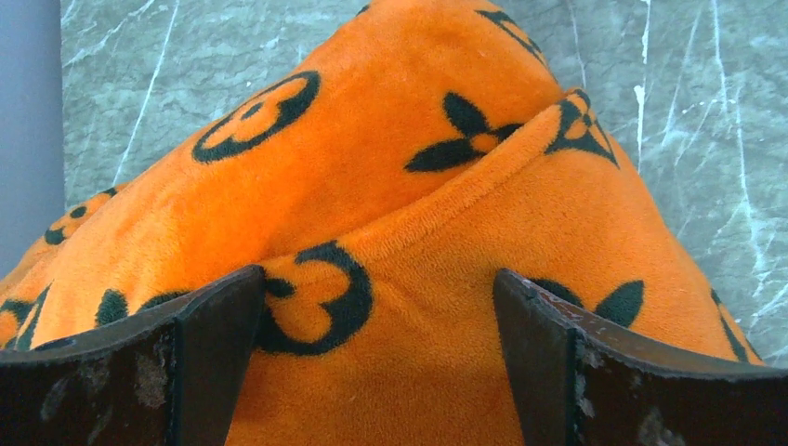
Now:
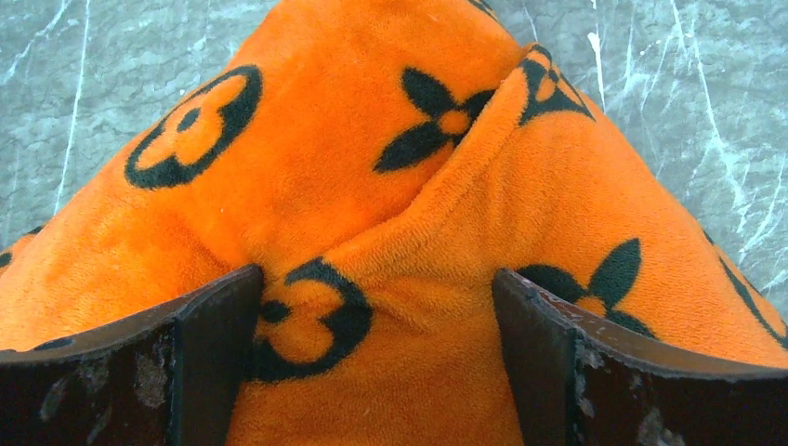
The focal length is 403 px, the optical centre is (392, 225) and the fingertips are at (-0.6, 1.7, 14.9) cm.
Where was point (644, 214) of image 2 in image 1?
[651, 260]
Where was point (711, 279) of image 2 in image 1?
[706, 333]
